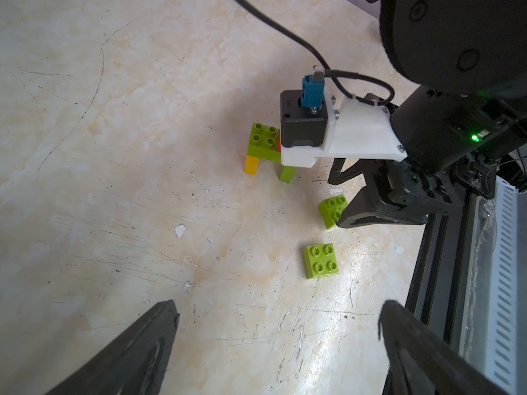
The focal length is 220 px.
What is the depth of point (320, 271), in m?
0.235
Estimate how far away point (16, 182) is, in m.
0.231
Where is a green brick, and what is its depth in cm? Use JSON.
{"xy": [321, 262], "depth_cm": 24.2}
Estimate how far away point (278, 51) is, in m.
0.419
